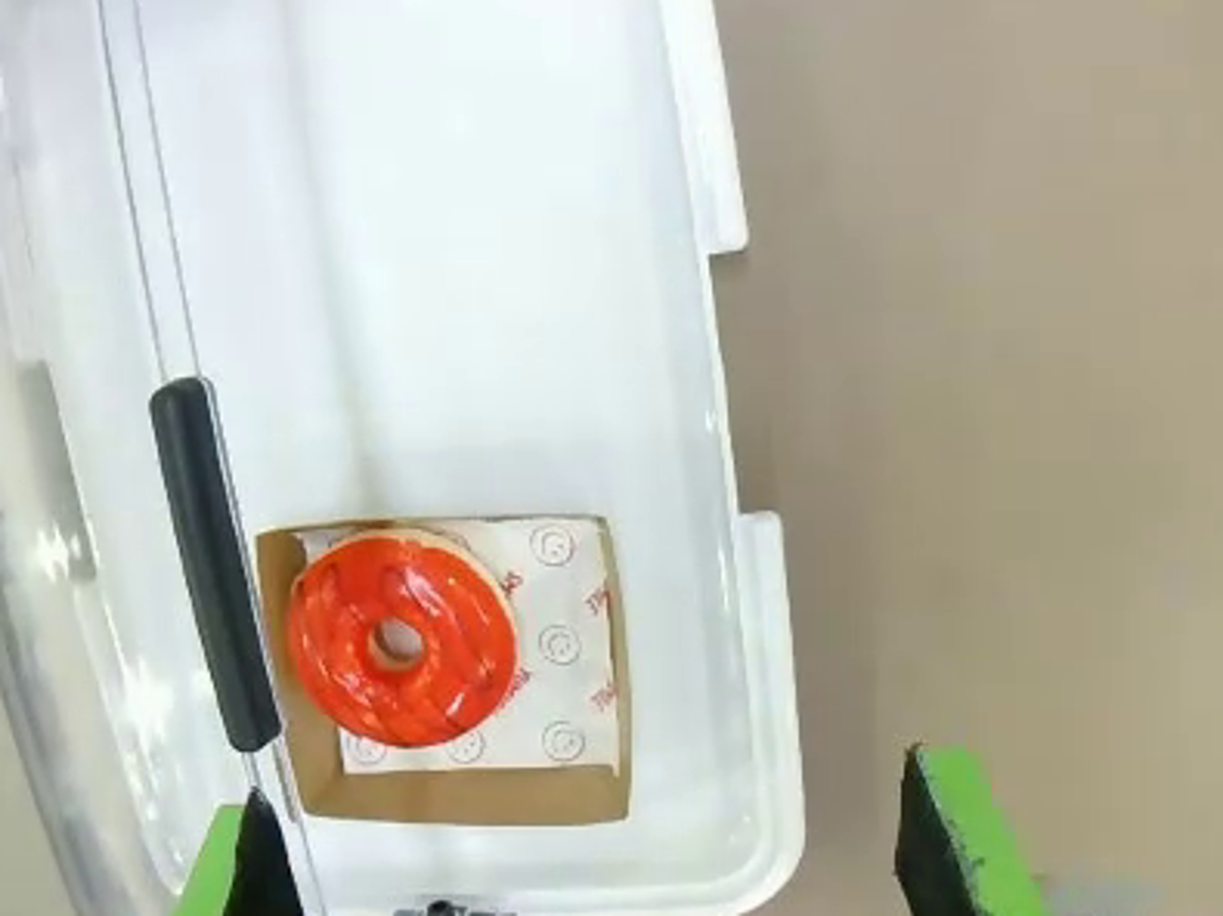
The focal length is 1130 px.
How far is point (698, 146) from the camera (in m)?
0.38
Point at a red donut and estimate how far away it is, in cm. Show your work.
Position in the image: (404, 629)
Edge pixels: (321, 558), (483, 720)
Apparent size = sqrt((483 - 321)**2 + (720 - 558)**2) = 229 px
True size ~ 9.2 cm
Depth = focal length * true size / apparent size = 1130 * 9.2 / 229 = 45.4 cm
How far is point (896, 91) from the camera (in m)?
0.39
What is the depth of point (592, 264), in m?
0.42
